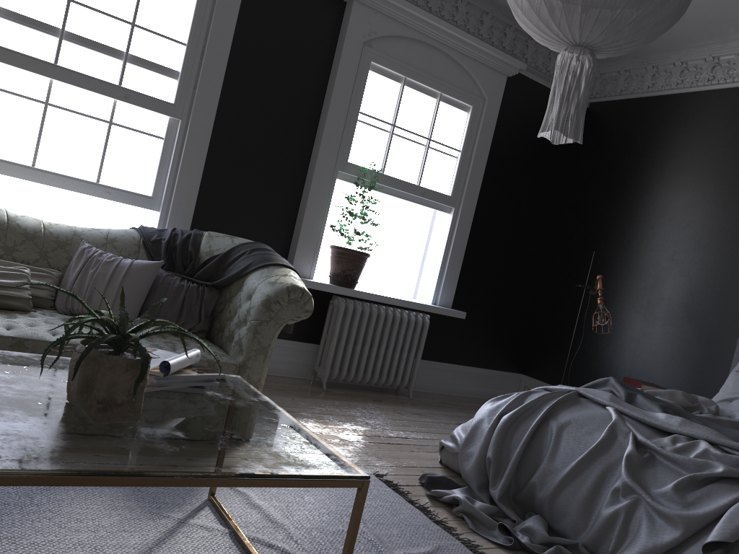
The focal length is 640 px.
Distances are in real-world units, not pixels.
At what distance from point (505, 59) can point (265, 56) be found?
7.92 feet

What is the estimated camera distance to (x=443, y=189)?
6.30m

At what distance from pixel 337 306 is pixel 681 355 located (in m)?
3.19

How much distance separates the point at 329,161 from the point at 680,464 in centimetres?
367

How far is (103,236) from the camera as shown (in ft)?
13.9

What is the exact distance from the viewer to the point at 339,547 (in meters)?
2.63

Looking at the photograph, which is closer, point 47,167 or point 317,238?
point 47,167

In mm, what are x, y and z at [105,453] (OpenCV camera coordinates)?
(-652, 403, 1577)

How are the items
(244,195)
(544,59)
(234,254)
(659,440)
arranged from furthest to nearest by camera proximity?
(544,59), (244,195), (234,254), (659,440)

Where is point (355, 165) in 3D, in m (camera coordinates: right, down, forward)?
(-0.13, -1.11, 5.72)

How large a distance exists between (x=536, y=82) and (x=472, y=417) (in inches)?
142

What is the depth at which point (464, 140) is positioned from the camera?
6.31 m

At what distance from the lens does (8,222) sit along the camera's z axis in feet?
12.9

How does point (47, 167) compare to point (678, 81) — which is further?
point (678, 81)

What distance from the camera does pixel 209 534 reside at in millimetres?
2476

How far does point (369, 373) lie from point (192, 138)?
2517 millimetres

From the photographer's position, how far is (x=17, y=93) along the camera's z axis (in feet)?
14.3

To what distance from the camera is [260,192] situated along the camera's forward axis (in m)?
5.41

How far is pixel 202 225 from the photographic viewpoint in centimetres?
519

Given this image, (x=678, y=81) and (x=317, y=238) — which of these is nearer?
(x=317, y=238)

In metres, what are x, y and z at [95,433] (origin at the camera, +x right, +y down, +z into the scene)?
(-0.72, 0.38, 1.69)

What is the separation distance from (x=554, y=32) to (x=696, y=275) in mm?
4080

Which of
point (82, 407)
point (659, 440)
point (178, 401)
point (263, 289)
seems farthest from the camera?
point (263, 289)
